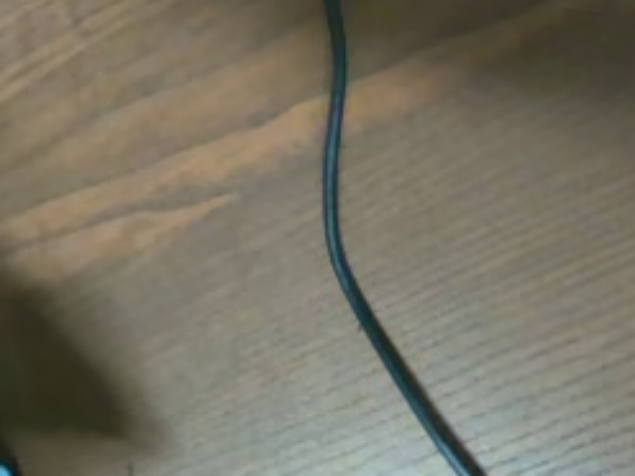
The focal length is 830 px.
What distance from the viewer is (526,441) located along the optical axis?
0.283m

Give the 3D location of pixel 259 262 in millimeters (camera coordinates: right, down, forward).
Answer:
(-21, 9, 301)

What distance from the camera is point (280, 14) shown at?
0.309m

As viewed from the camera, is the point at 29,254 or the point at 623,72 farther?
the point at 29,254

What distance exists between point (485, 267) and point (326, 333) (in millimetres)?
58

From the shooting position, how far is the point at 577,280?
286 millimetres

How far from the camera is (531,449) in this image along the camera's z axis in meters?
0.283

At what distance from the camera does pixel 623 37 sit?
0.291m

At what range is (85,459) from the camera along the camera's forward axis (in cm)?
30.4

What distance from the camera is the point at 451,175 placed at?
0.295 meters

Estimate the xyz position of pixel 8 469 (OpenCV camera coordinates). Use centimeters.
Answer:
(-12.0, 9.0, 30.4)

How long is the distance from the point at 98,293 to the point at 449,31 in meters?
0.156

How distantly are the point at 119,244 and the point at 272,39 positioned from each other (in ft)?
0.309

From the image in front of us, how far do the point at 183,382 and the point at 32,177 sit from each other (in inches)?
3.98

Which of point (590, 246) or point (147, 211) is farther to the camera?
point (147, 211)

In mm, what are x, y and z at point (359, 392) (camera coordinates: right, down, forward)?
(14, 54, 292)

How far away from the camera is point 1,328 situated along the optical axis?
1.030ft

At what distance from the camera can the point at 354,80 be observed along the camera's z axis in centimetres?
30.3

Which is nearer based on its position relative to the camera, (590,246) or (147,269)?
(590,246)

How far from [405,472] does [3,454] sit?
6.08 inches

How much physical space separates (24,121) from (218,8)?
0.288 ft
